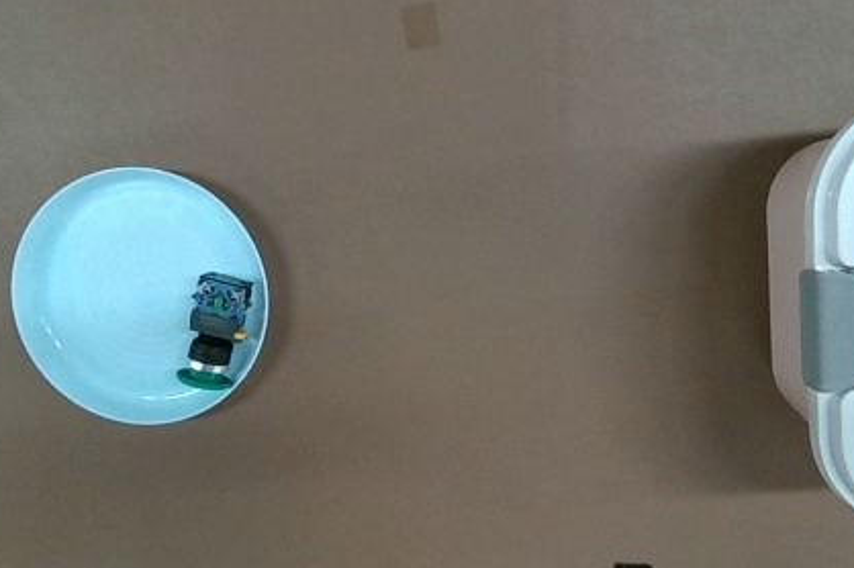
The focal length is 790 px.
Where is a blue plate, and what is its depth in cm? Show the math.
Pixel: (111, 258)
Edge pixels: (13, 296), (268, 296)
Apparent span = 268 - 13 = 255 px
Physical span ≈ 18.5 cm
Depth = focal length × physical span / apparent span = 790 × 18.5 / 255 = 57.3 cm
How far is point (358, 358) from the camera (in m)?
0.575
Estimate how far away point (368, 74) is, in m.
0.547
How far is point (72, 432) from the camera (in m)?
0.592
